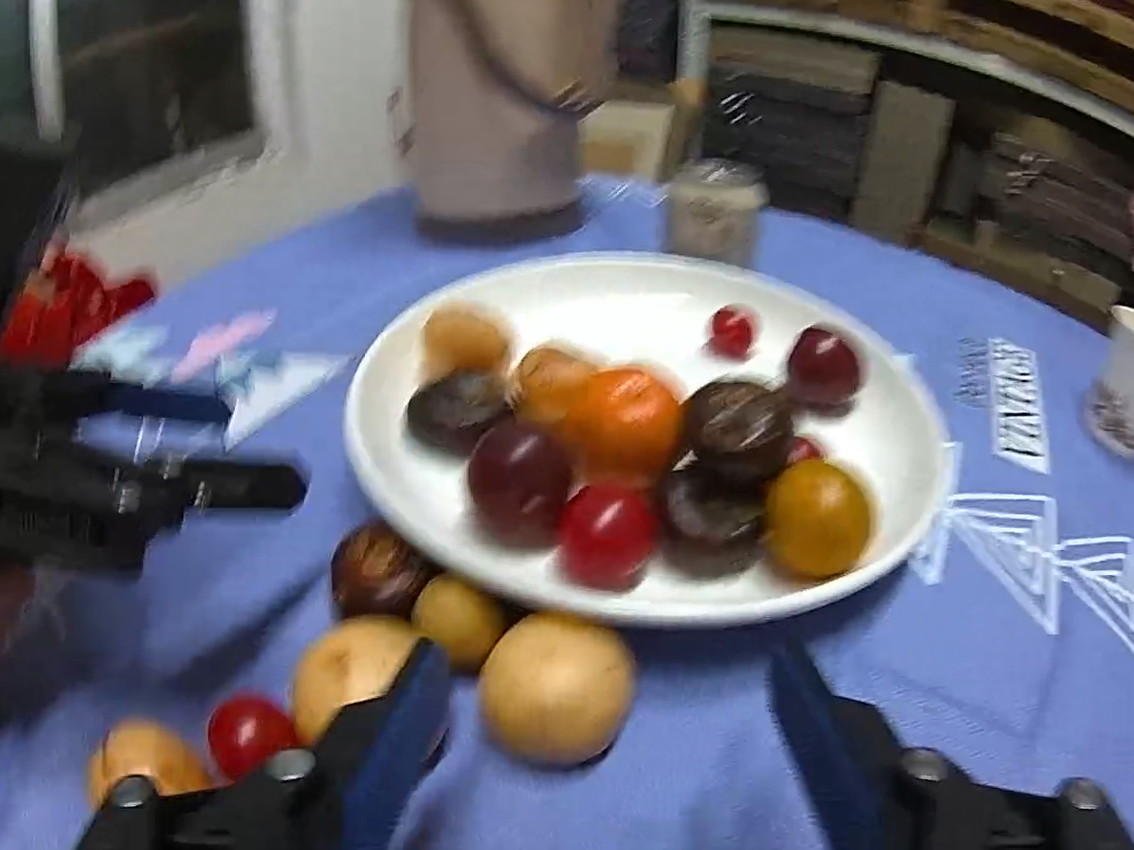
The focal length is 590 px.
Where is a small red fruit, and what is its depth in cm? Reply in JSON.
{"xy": [609, 529], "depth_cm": 17.4}
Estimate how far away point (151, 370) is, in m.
0.315
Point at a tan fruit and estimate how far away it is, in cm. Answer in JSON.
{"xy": [556, 684], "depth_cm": 14.7}
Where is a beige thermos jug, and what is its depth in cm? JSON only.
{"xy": [540, 33], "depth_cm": 34.2}
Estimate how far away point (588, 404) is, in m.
0.210
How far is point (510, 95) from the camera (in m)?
0.357
